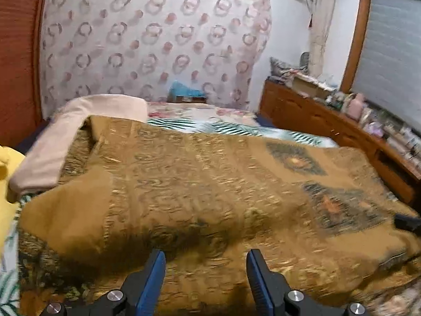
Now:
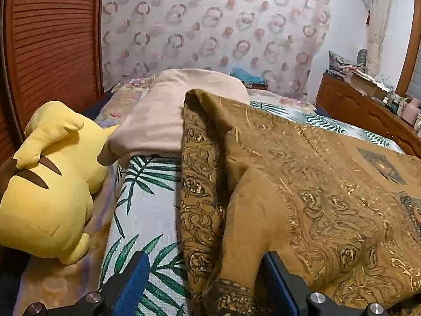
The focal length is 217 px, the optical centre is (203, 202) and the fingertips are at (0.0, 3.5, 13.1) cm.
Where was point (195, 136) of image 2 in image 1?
[70, 169]
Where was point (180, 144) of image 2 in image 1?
[58, 179]
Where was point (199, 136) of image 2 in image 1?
[75, 168]
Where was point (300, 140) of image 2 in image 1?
[188, 146]
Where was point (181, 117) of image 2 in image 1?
[67, 150]
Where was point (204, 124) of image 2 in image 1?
[86, 153]
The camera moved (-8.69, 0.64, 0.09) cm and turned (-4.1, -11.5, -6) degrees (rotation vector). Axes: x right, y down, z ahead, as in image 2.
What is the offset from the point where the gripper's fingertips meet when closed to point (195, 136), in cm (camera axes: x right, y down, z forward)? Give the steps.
Match in image 1: (70, 169)
Lens distortion: too large to triangulate
Estimated depth: about 21.9 cm
Right of the camera: about -0.9 cm
Down from the camera: about -6.9 cm
Offset = (right, down, depth) - fingertips = (-0.9, -6.9, 21.9) - (0.0, 3.5, 13.1) = (-0.9, -10.4, 8.8) cm
Between the fingers? no
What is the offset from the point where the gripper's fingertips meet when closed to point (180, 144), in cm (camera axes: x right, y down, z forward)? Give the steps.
Match in image 1: (58, 179)
Lens distortion: too large to triangulate
Estimated depth: about 21.7 cm
Right of the camera: about -2.4 cm
Down from the camera: about -6.0 cm
Offset = (right, down, depth) - fingertips = (-2.4, -6.0, 21.7) - (0.0, 3.5, 13.1) = (-2.4, -9.5, 8.6) cm
Between the fingers? no
